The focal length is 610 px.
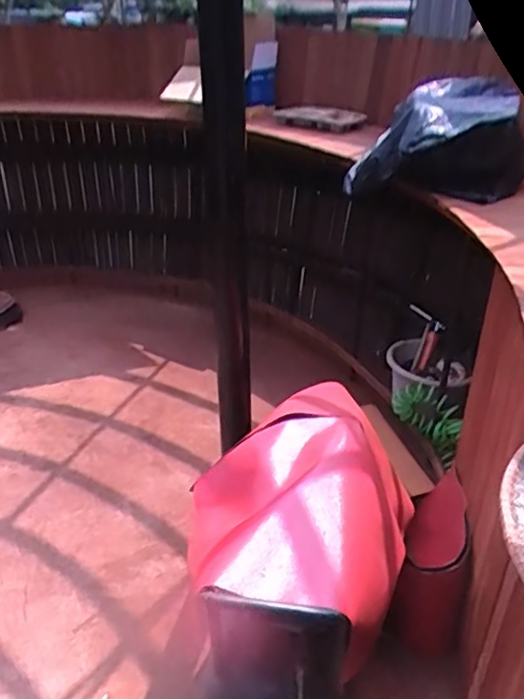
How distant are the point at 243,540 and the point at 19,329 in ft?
7.246

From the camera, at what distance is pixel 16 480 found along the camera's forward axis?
1.916m

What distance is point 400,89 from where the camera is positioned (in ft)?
6.830

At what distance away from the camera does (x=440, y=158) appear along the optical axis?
5.135ft

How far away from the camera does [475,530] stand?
1291 mm

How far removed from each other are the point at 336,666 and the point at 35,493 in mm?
1224

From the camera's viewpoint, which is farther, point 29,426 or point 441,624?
point 29,426

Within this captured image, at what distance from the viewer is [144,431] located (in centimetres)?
200.0

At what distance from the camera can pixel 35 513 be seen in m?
1.784

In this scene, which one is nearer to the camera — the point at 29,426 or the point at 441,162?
the point at 441,162

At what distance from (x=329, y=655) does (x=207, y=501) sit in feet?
1.182

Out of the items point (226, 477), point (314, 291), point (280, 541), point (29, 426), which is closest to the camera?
point (280, 541)

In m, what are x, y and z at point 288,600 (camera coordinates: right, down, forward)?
(0.036, 0.340, 0.815)

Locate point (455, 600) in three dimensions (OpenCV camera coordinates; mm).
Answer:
(412, 534, 1275)

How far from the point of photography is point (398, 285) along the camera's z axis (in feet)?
6.922

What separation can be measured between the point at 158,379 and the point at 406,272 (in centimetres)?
101.0

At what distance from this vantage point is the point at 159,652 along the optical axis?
142.0cm

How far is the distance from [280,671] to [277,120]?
1.724 m

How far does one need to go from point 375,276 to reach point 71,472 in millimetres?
1208

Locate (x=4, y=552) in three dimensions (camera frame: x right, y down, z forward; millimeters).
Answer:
(-703, 555, 1656)

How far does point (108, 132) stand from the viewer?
2591 mm

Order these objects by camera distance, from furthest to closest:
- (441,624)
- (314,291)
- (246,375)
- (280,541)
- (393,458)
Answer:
(314,291)
(393,458)
(246,375)
(441,624)
(280,541)

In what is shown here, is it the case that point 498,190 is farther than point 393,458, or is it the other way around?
point 393,458
